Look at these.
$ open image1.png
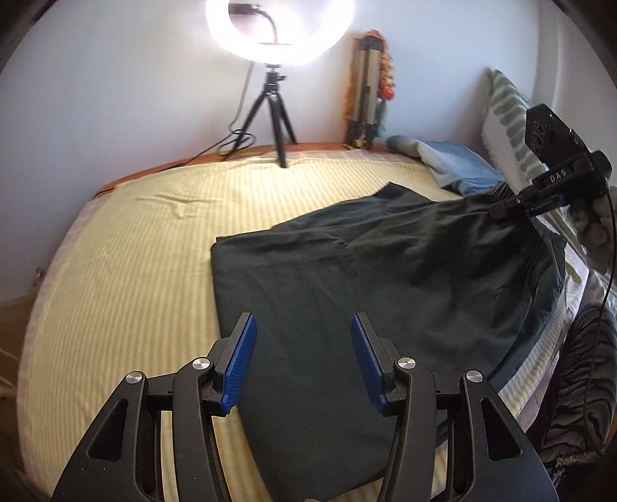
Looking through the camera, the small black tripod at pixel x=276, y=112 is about 14.3 inches away.
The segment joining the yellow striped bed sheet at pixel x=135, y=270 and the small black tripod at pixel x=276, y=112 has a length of 13.3 inches.
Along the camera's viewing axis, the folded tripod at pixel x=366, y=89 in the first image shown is 16.1 inches out.
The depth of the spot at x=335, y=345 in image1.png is 6.3 inches.
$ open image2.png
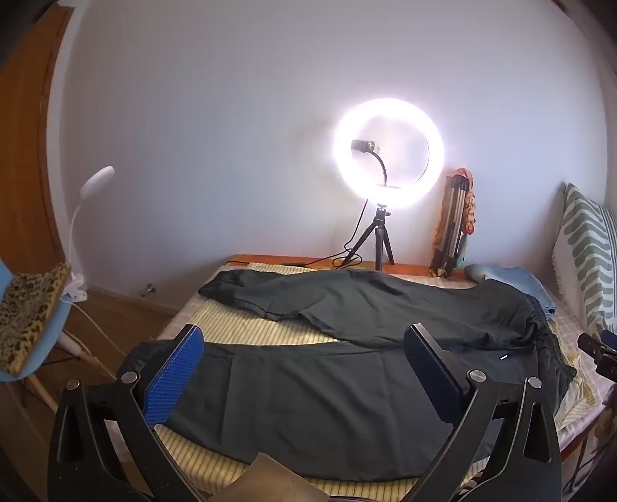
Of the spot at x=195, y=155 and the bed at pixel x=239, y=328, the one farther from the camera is the spot at x=195, y=155.
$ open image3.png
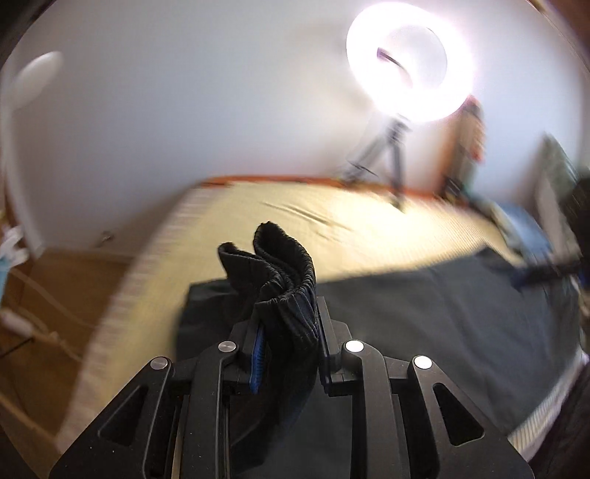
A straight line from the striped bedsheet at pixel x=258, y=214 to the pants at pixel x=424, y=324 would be 11.1 inches long.
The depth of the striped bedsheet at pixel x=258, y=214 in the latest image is 14.0 inches.
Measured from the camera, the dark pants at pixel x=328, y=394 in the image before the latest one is 11.1 inches away.
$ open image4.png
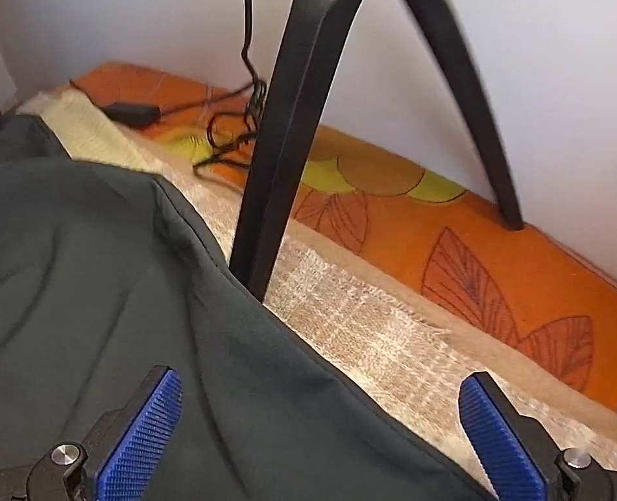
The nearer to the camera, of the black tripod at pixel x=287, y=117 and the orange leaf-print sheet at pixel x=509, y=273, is the black tripod.
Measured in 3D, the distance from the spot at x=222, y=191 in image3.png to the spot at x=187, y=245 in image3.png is 6.9 inches.
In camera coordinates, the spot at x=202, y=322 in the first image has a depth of 7.1 inches.
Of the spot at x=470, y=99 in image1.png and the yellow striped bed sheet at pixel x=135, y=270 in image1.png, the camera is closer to the yellow striped bed sheet at pixel x=135, y=270 in image1.png.
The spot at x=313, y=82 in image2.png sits 18.8 inches from the camera.
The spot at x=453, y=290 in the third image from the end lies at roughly 19.9 inches from the camera.
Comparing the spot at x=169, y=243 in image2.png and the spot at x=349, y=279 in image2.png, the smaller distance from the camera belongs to the spot at x=349, y=279 in image2.png.
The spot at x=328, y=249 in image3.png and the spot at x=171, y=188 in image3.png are 18.6 inches apart.
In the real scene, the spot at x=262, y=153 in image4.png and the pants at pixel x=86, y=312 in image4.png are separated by 5.0 inches, point to point.
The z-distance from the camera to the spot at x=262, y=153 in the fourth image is 5.6 inches.
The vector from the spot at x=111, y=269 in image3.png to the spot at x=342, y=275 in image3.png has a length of 33.5 inches.
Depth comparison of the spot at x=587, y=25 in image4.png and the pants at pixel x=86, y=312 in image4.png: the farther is the pants at pixel x=86, y=312 in image4.png.
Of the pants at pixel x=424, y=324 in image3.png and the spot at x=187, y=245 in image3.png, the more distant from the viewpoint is the spot at x=187, y=245 in image3.png.
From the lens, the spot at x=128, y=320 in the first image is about 6.7 inches away.
